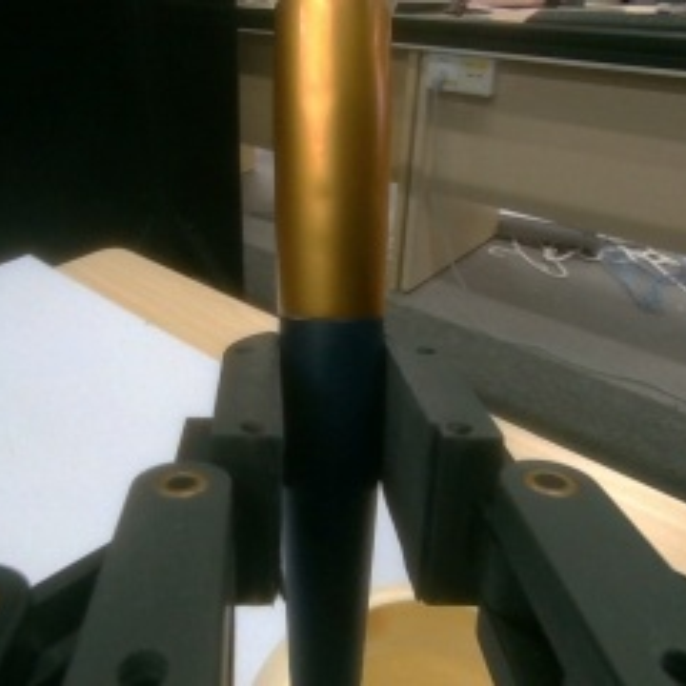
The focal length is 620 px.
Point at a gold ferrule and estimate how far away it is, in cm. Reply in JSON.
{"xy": [332, 32], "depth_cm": 8.1}
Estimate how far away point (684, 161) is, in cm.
135.5
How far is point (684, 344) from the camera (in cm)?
178.9
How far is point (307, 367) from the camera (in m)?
0.084
